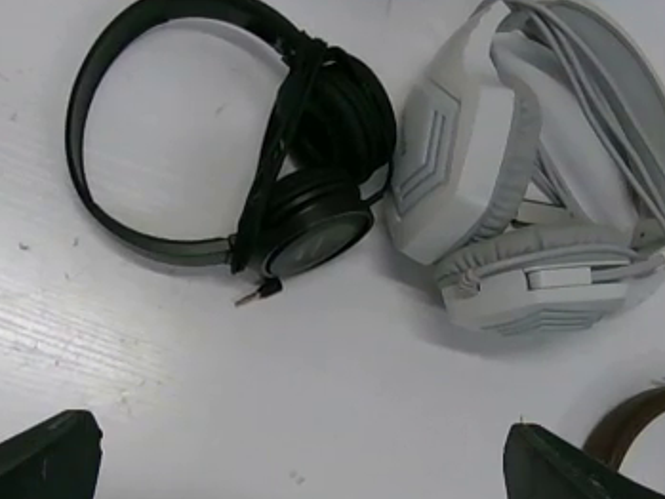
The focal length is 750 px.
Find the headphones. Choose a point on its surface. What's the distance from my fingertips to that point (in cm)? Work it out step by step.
Where the fingertips would meet: at (297, 431), depth ≈ 14.9 cm
Headphones: at (334, 117), depth ≈ 38.1 cm
Ahead = object depth - fingertip depth = 38.1 - 14.9 = 23.2 cm
Right of the fingertips ≈ 0.9 cm
Down from the fingertips ≈ -13.4 cm
Total distance = √(ahead² + right² + down²) = √(23.2² + 0.9² + (-13.4)²) = 26.8 cm
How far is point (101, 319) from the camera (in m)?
0.39
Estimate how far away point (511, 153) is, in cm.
37.3
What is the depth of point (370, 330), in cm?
44.0
